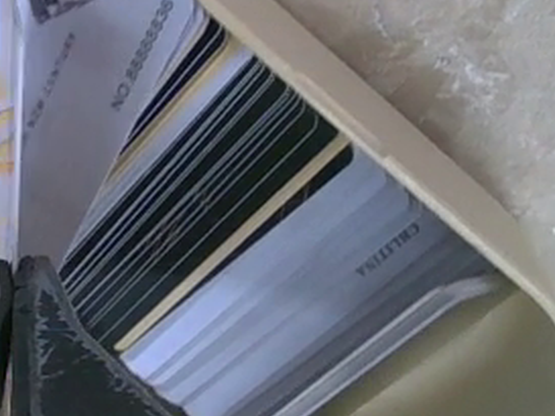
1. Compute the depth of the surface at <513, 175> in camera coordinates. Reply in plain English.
236mm or so.
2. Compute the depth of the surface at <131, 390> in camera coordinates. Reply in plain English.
89mm or so.
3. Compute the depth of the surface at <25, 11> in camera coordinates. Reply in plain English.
173mm or so.
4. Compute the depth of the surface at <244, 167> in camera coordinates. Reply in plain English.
199mm or so.
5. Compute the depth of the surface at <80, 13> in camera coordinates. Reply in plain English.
172mm or so.
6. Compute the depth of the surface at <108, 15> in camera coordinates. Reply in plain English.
173mm or so.
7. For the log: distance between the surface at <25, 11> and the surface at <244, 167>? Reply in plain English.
About 60mm, straight-line.
